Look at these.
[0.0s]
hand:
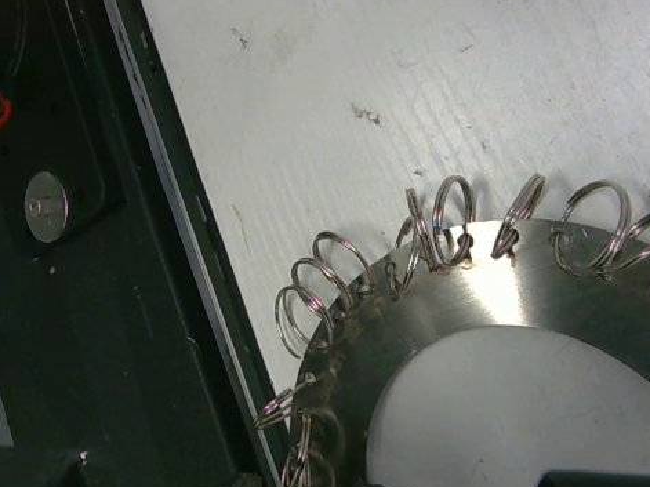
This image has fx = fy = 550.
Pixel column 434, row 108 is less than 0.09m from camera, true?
No
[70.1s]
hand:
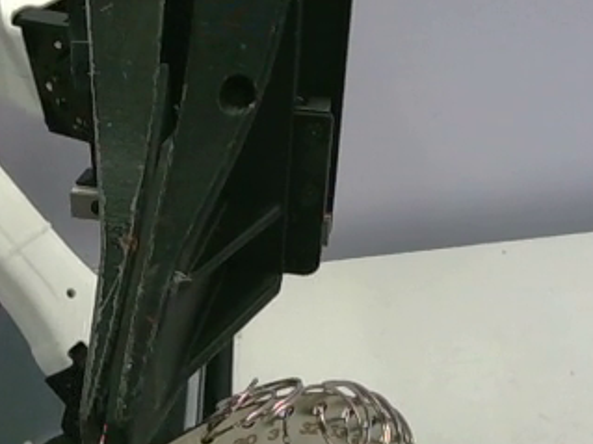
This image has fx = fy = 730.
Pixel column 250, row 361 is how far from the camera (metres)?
0.669
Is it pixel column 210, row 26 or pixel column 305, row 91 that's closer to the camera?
pixel column 210, row 26
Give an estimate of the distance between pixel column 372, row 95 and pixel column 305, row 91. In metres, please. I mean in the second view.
0.551
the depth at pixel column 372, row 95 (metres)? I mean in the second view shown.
0.730
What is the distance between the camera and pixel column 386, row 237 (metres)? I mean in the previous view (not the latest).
0.156
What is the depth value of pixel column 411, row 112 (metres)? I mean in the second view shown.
0.742
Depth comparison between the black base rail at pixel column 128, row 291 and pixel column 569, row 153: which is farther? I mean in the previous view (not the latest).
black base rail at pixel column 128, row 291
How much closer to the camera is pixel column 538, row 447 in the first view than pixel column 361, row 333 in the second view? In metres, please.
0.542
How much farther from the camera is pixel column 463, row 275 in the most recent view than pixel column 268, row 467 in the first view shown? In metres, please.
0.546
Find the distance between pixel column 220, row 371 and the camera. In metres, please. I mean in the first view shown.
0.196
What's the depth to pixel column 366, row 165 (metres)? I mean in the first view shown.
0.155
